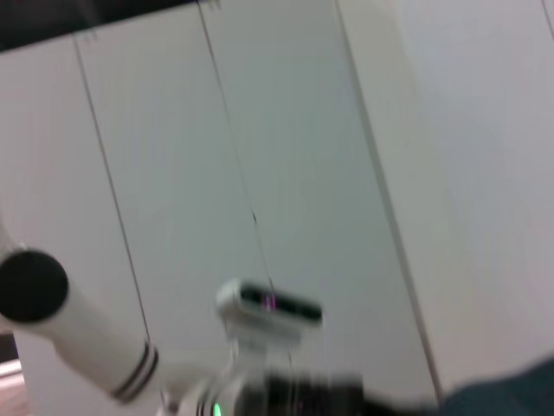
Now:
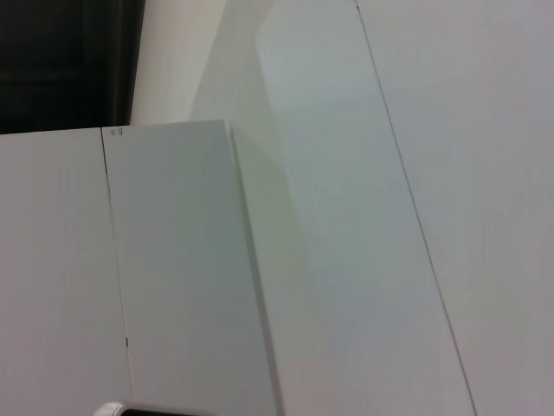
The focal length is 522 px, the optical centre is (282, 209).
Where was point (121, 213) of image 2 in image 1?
[235, 92]
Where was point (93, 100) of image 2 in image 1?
out of view
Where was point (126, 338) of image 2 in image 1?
[255, 211]
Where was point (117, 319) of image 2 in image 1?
[244, 194]
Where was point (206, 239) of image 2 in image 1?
[320, 111]
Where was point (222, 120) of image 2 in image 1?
out of view
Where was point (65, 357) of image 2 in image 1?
[204, 231]
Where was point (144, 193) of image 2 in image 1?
[253, 69]
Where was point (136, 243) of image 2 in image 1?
[252, 122]
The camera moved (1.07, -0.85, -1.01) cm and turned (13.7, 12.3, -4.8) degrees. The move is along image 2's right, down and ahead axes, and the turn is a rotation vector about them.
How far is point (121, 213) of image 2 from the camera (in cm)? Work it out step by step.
Match in image 1: (235, 92)
Lens distortion: small
Without the rotation = (235, 92) rotated by (-13.7, -12.3, 4.8) degrees = (125, 209)
Parallax in x = 125 − 121 = 4 px, too small to triangulate
Depth by eye ≈ 130.9 cm
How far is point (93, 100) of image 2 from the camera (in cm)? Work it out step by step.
Match in image 1: out of view, so can't triangulate
Depth by eye ≈ 466.9 cm
